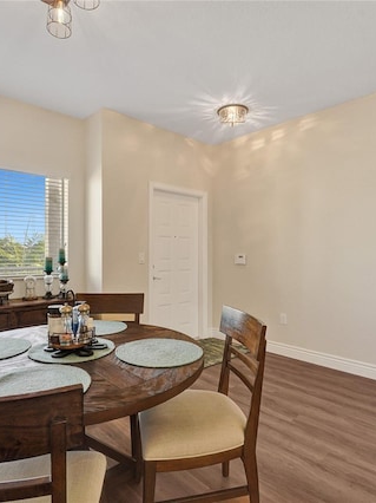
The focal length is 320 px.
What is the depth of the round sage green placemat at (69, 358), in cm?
136.4
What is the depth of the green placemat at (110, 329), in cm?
186.0
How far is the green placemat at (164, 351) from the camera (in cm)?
142.2
